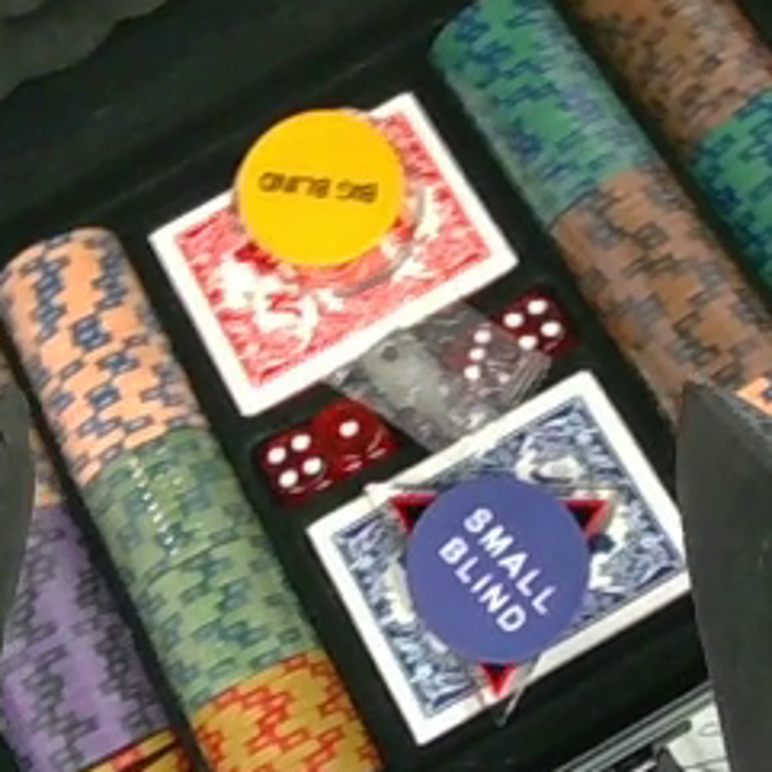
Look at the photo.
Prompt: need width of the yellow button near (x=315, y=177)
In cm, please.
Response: About 5.0 cm

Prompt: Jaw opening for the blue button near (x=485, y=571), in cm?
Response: About 4.5 cm

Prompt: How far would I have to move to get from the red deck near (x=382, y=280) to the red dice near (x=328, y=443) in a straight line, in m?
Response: About 0.050 m

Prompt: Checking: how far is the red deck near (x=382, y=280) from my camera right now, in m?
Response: About 0.366 m

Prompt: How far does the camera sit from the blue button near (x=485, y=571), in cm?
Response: About 32.3 cm

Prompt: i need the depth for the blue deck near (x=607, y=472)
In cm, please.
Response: About 34.2 cm

